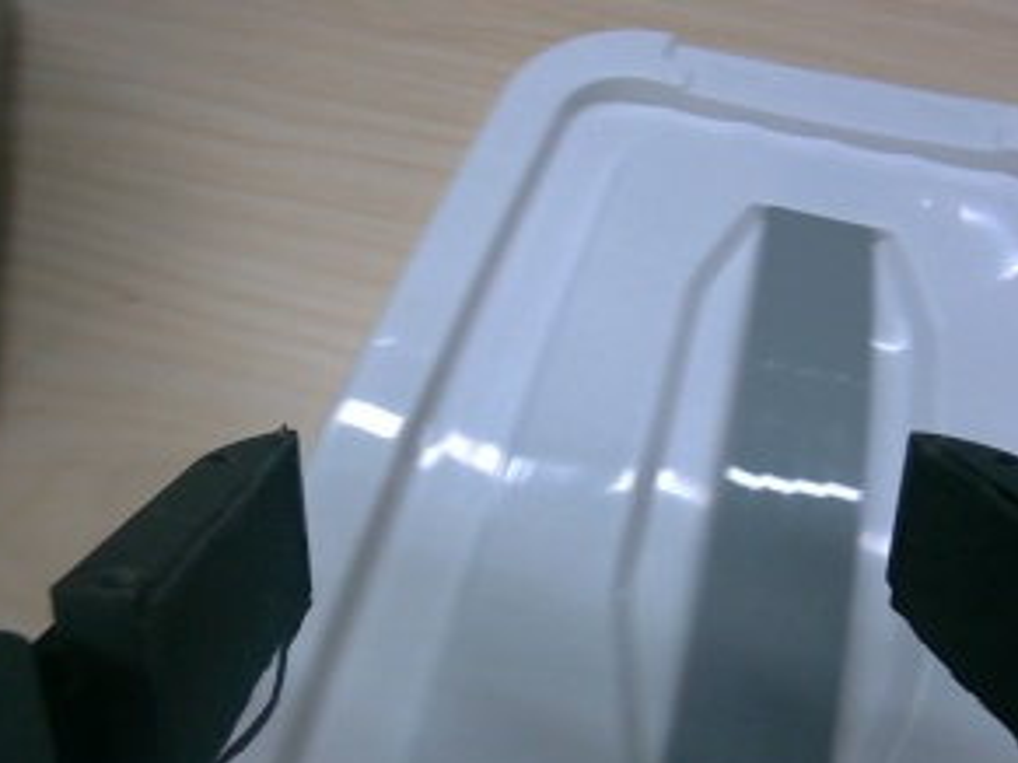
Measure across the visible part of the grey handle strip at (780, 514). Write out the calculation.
Real span ≈ 2.7 cm
Edges: (716, 503), (857, 528)
Apparent span = sqrt((857 - 716)^2 + (528 - 503)^2) = 143 px
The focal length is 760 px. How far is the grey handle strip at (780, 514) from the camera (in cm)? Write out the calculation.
Depth = focal length * real span / apparent span = 760 * 2.7 / 143 = 14.3 cm
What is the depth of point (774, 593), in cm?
14.1
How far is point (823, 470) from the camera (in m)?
0.153
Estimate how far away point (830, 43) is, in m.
0.224
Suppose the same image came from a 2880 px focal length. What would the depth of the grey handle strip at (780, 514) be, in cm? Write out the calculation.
Depth = focal length * real span / apparent span = 2880 * 2.7 / 143 = 54.4 cm
